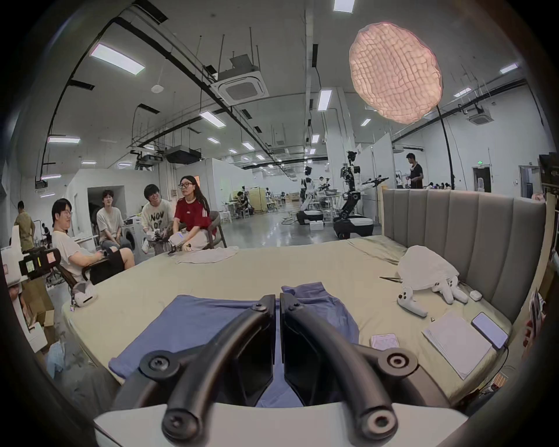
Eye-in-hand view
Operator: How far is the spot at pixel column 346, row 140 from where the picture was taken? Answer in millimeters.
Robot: 5424 mm.
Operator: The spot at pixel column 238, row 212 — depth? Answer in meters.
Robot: 6.903 m.
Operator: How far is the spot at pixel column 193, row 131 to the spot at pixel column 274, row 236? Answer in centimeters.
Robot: 675.0 cm.
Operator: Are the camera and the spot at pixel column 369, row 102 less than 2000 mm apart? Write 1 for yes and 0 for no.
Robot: 1
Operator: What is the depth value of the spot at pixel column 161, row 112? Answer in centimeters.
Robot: 464.0 cm.
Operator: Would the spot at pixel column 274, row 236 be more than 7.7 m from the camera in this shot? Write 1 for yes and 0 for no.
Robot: 0
